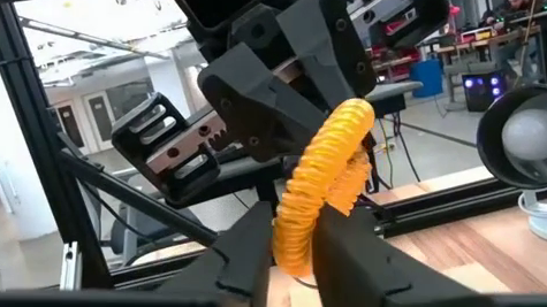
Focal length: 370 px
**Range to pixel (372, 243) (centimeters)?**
About 7.8 cm.

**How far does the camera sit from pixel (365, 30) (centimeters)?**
19.0 cm or so.

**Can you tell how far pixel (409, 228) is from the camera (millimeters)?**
The depth is 541 mm.

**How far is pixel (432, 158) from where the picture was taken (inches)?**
Looks like 132.5 in.

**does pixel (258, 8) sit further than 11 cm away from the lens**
yes

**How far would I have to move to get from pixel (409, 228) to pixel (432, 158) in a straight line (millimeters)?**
3071 mm or so.

